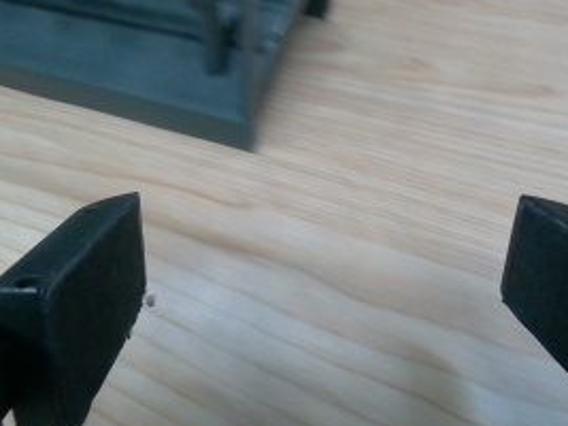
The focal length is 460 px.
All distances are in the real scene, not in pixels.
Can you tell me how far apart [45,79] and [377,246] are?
5.39 inches

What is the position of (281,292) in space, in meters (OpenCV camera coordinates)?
(-0.001, 0.022, 0.129)

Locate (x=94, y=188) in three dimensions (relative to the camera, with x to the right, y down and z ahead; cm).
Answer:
(-6.3, -0.8, 15.2)

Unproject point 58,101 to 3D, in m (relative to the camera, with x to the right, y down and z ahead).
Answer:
(-0.088, -0.044, 0.178)

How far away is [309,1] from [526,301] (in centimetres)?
17.2

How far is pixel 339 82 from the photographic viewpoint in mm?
186

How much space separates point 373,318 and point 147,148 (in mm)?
97

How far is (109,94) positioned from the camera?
16.6cm

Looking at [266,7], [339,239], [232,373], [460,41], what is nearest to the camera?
[232,373]

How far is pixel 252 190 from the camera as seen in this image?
0.496 feet

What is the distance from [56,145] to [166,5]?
6.7cm

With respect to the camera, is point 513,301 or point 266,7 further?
point 266,7

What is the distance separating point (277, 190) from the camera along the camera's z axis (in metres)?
0.15

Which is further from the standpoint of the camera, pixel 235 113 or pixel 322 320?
pixel 235 113

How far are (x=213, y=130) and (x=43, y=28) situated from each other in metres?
0.08

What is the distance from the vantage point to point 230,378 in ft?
0.38

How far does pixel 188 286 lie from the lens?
5.12 inches

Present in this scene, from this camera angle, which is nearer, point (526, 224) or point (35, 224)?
point (526, 224)

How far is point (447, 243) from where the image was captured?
0.14m

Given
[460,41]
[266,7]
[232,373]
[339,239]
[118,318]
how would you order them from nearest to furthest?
1. [118,318]
2. [232,373]
3. [339,239]
4. [266,7]
5. [460,41]

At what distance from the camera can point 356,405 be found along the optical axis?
111 mm

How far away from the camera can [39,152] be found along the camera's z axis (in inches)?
6.37
